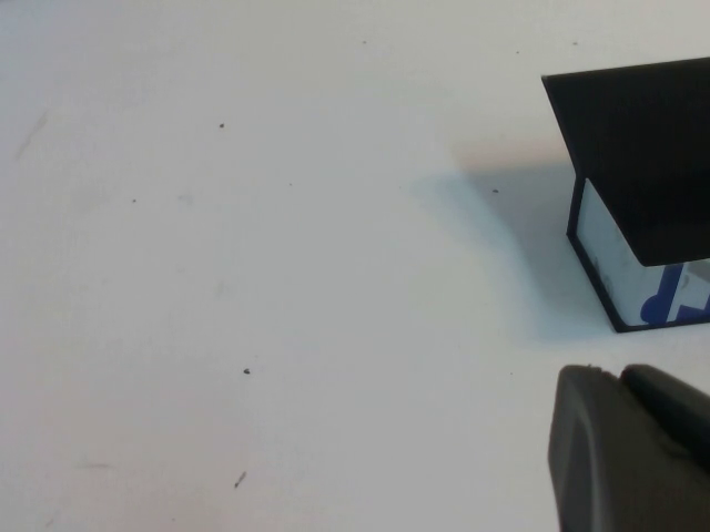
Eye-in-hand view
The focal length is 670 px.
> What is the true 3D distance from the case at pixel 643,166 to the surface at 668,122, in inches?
Approx. 1.1 in.
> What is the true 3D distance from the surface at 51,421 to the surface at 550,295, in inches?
Approx. 8.9 in.
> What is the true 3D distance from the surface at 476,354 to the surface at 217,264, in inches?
Approx. 5.4 in.
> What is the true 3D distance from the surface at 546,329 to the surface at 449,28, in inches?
Approx. 10.8 in.
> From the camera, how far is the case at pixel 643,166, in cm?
Approx. 28.2 cm.
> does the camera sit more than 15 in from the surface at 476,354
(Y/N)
N.
